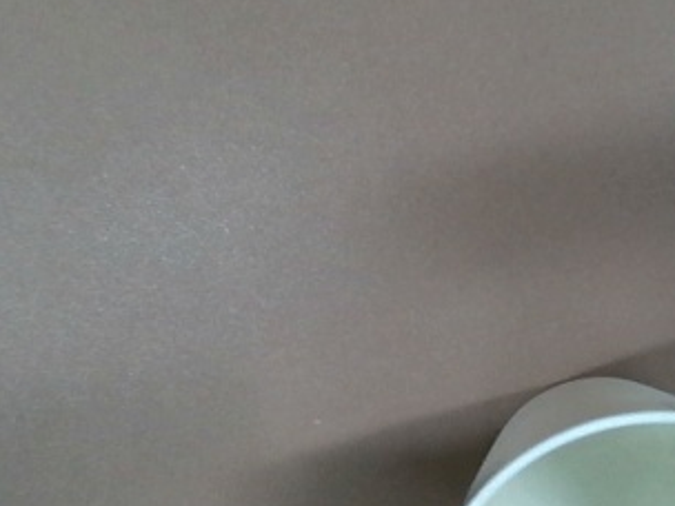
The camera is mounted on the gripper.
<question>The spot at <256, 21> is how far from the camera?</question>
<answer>Approx. 8.7 in</answer>
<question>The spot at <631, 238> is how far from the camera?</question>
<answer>Approx. 8.2 in</answer>
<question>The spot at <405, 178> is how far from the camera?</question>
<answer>Approx. 8.5 in</answer>
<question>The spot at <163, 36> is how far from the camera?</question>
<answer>Approx. 8.8 in</answer>
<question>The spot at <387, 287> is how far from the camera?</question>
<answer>Approx. 8.6 in</answer>
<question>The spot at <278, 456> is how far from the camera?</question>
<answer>Approx. 8.9 in</answer>
